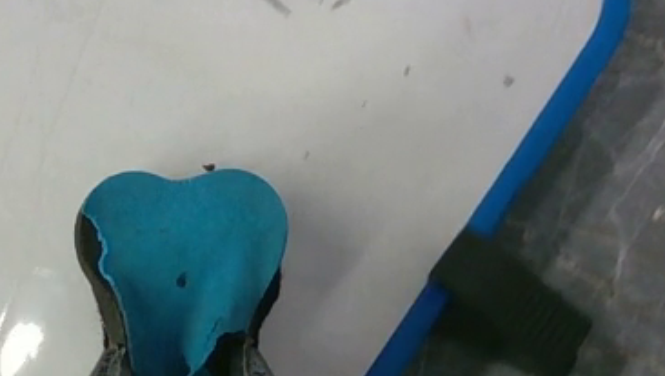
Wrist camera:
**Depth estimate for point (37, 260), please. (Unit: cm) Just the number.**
15.0

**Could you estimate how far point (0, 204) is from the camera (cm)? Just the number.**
15.0

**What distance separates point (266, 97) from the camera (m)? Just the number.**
0.162

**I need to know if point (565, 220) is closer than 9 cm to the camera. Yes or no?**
No

